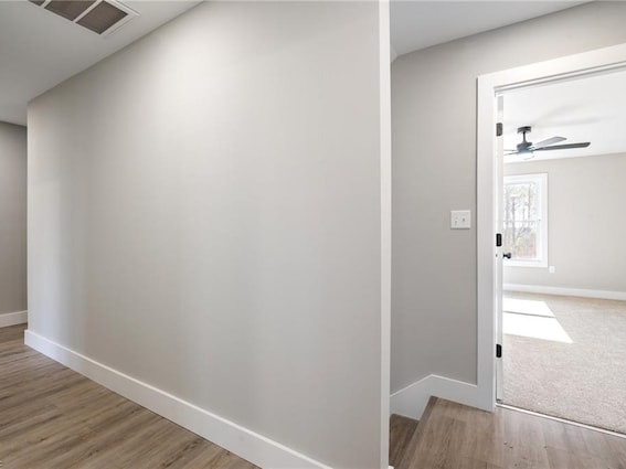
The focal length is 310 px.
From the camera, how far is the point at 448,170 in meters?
2.13

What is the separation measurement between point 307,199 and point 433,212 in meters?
1.13

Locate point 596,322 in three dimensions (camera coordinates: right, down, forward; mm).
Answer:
(3743, 1165, 4015)

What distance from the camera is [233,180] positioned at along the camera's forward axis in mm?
1730

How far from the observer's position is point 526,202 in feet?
19.6

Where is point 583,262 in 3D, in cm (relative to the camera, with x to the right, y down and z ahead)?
(486, 50, 548)

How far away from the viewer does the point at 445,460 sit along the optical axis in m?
1.57

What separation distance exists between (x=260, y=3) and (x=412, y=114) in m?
1.23

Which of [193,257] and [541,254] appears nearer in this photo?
[193,257]

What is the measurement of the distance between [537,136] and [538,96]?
5.53 feet

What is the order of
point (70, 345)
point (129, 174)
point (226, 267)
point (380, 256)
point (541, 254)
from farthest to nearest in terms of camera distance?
point (541, 254) → point (70, 345) → point (129, 174) → point (226, 267) → point (380, 256)

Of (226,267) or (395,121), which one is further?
(395,121)

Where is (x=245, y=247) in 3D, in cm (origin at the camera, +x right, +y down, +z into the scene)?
(-37, 7, 169)

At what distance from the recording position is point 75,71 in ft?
8.84

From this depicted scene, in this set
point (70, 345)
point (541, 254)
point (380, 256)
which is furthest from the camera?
point (541, 254)

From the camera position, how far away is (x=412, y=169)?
226 centimetres

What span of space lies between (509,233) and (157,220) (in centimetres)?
651

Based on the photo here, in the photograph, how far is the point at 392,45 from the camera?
85.8 inches

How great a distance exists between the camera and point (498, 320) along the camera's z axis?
207 centimetres

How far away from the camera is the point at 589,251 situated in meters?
5.42

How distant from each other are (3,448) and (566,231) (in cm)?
757

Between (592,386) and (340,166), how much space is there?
2.72m

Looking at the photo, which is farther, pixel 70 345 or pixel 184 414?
pixel 70 345
